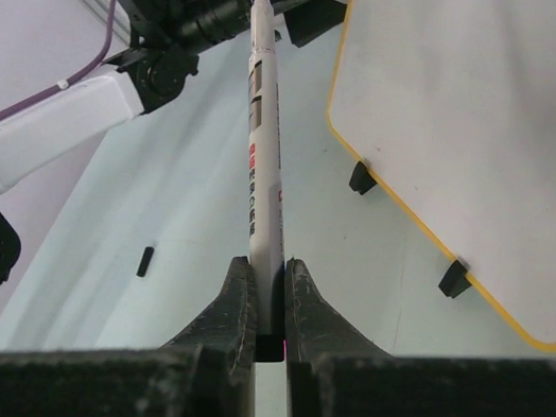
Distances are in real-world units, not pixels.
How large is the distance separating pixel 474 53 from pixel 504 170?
8.7cm

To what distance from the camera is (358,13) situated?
17.90 inches

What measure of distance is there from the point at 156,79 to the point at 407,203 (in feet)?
0.97

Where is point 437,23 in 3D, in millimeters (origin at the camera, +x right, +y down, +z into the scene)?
(125, -145, 358)

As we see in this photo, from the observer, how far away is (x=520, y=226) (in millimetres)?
314

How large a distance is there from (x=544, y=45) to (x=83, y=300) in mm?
635

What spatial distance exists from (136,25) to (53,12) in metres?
0.47

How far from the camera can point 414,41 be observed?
0.39m

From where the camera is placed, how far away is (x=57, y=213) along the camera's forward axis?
89.3 cm

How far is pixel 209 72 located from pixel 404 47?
475mm

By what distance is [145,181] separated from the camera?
73.4 centimetres

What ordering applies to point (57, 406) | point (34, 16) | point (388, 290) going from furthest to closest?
point (34, 16) → point (388, 290) → point (57, 406)

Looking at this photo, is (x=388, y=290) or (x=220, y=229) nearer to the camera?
(x=388, y=290)

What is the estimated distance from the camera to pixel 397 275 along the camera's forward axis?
425mm

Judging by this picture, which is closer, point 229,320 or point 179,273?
point 229,320

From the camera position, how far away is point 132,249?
663 mm

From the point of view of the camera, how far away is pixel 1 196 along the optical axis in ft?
2.66

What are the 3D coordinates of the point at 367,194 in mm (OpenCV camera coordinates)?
(96, -15, 491)

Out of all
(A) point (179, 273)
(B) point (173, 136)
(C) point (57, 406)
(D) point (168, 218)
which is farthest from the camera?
(B) point (173, 136)

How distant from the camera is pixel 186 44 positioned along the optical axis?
51.7cm

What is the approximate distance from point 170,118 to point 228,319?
74.7cm

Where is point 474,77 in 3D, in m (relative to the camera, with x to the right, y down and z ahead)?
(0.143, -0.095, 0.332)

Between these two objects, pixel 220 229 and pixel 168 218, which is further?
pixel 168 218
